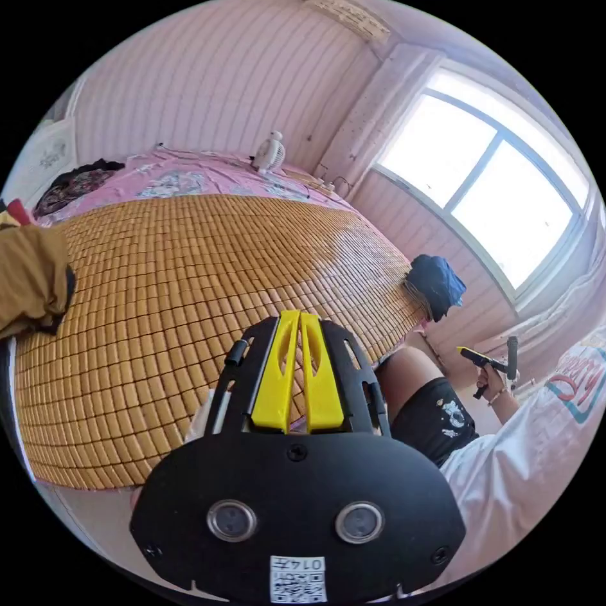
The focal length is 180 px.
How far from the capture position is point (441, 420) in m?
0.26

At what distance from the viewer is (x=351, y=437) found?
1.88 inches

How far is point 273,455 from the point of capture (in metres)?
0.04

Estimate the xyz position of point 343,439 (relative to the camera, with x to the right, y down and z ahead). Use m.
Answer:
(0.013, 0.044, 0.047)

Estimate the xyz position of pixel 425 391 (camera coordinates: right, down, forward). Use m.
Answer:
(0.297, 0.212, 0.345)

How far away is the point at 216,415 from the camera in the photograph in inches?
2.28

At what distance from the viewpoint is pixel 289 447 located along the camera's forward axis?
4.5 centimetres

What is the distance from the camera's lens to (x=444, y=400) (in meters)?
0.31

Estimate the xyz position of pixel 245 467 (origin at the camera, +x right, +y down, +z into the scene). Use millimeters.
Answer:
(-17, 48, 38)

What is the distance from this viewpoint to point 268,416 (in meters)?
0.06

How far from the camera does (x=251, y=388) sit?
69 millimetres

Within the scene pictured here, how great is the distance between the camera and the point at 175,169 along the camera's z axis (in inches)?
23.94

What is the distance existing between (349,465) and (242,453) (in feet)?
0.11

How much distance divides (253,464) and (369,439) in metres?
0.04
